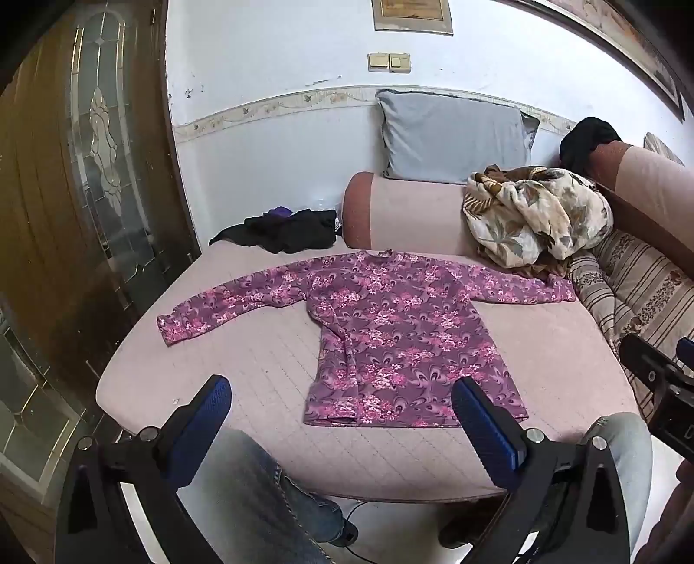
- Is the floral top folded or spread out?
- The floral top is spread out flat with its sleeves extended.
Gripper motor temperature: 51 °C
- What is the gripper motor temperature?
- 51 °C
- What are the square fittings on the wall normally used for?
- Switching lights on and off
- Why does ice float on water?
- Ice floats because it is less dense than liquid water.
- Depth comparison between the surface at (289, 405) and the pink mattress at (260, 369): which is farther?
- That's the pink mattress at (260, 369).
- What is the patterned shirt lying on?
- It is lying on a pale pink, quilted couch or bed.
